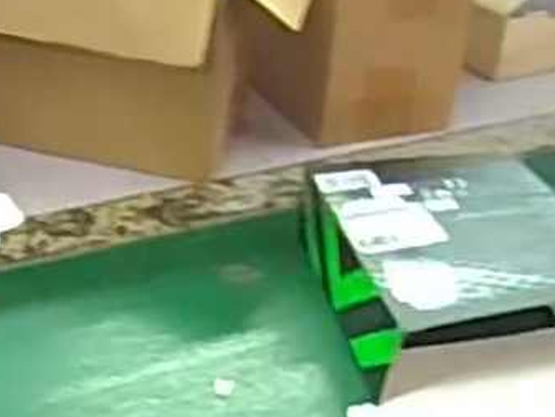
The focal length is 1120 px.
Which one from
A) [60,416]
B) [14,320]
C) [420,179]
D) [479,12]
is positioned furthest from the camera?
[479,12]

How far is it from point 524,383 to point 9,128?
0.435 meters

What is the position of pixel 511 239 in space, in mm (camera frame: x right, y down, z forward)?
(144, 18, 715)

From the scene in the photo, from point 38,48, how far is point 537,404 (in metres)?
0.437

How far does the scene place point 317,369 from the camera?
2.266 feet

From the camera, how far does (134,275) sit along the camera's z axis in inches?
29.64

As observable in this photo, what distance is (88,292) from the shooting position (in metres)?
0.730

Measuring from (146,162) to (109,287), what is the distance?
0.172m

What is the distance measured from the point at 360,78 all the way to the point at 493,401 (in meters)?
0.323

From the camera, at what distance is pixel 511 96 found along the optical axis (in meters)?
1.085

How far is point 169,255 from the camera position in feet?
2.535

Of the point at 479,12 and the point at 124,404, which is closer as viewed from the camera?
the point at 124,404

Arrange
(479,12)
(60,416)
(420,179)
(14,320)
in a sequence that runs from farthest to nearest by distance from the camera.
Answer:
(479,12) > (420,179) > (14,320) > (60,416)

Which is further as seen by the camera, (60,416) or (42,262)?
(42,262)

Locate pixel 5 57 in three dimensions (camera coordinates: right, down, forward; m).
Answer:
(-0.207, -0.115, 0.841)

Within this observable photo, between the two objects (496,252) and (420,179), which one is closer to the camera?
(496,252)

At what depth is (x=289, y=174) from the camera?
2.864ft

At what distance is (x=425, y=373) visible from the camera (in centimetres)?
69.5

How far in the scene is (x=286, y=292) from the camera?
75.4cm

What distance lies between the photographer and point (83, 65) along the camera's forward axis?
33.24 inches

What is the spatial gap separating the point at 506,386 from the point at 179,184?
0.303m

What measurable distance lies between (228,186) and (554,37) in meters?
0.425

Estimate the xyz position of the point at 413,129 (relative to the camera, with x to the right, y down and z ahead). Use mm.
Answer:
(113, -66, 951)
